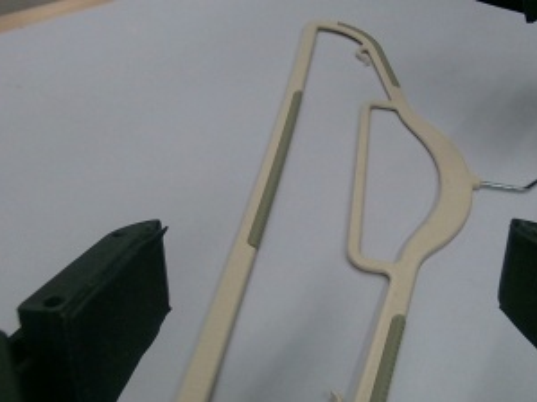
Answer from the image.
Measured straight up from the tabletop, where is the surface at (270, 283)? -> 0.0 centimeters
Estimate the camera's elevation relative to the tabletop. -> 15.6 centimeters
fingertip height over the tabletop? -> 6.9 centimeters
